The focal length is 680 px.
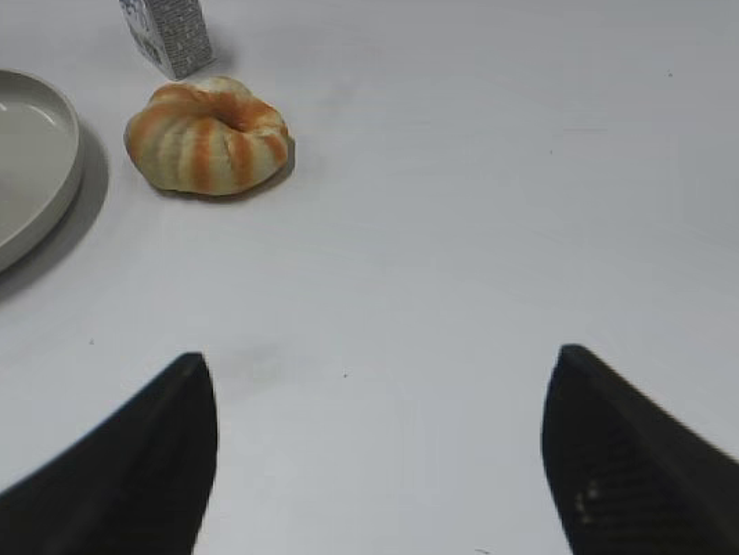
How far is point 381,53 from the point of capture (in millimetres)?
494

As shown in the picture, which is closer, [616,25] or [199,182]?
[199,182]

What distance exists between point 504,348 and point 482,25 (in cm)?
27.2

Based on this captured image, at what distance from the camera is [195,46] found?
483 millimetres

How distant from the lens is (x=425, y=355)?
349 millimetres

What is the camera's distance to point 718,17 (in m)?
0.480

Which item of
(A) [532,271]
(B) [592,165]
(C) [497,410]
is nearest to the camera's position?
(C) [497,410]

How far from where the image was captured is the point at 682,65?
45.3cm

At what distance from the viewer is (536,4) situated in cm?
50.9

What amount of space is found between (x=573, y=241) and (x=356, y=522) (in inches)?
7.50

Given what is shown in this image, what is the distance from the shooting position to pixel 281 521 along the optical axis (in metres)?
0.312

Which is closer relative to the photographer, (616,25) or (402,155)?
(402,155)

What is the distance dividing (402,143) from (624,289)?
169mm

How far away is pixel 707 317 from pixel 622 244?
59mm

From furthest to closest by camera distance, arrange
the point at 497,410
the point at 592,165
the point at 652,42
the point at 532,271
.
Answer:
the point at 652,42
the point at 592,165
the point at 532,271
the point at 497,410

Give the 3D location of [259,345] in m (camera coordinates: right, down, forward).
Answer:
(-0.058, 0.036, 0.363)

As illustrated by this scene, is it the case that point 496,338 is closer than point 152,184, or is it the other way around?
point 496,338

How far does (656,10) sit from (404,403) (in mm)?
357

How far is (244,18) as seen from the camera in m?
0.533

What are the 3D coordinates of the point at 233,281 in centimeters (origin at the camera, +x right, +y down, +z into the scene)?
(-7.7, 0.2, 38.8)

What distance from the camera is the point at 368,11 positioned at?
52.3 centimetres

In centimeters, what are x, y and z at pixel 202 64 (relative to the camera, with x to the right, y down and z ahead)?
(-12.1, -15.5, 49.6)

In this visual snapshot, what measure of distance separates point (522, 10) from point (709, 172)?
0.198 metres
